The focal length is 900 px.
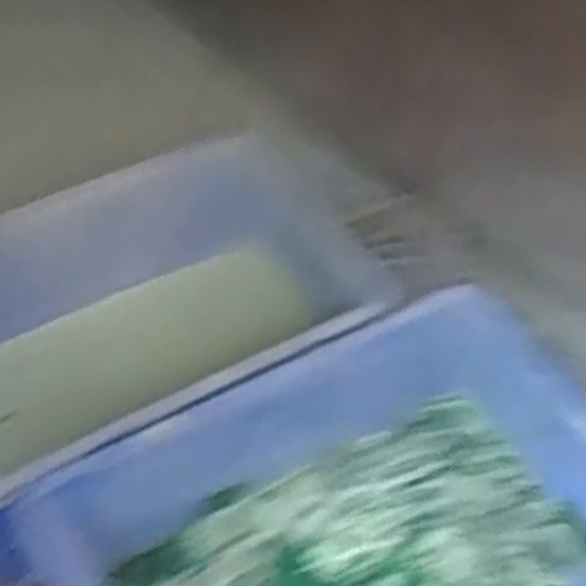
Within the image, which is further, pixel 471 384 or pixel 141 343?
pixel 141 343

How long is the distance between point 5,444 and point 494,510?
0.583 metres

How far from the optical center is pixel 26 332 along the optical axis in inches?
43.84

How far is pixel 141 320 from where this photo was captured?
1.062 metres

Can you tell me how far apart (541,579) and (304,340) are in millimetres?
332

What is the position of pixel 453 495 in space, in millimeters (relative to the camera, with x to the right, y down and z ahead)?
(170, 215, 925)

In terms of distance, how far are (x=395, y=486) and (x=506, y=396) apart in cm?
15.5

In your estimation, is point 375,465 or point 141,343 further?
point 141,343

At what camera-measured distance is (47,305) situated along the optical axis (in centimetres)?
111.5

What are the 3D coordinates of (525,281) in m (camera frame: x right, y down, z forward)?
(0.286, -0.013, 1.081)

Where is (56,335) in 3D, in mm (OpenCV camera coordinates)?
(-265, 53, 1086)

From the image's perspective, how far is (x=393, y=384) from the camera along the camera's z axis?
3.164ft

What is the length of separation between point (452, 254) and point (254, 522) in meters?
0.417

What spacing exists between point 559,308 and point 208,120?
2.875 ft

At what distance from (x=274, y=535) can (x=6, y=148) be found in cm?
121.3

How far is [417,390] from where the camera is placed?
982 mm

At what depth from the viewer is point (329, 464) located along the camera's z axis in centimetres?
96.5

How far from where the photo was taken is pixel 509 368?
3.080ft

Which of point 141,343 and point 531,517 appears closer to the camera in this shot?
point 531,517

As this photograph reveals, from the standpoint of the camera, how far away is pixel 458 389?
3.208 ft

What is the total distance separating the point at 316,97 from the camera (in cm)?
158.1
